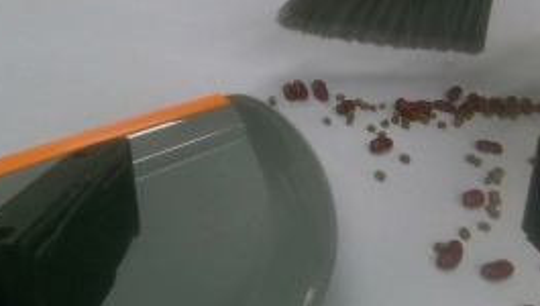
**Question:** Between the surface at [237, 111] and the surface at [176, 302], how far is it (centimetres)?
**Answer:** Approx. 10.7 centimetres

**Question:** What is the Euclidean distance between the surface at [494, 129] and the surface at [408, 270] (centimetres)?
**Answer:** Approx. 12.9 centimetres

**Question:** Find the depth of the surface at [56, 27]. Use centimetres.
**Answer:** Approx. 29.1 centimetres

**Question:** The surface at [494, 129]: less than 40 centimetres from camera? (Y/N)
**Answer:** Y

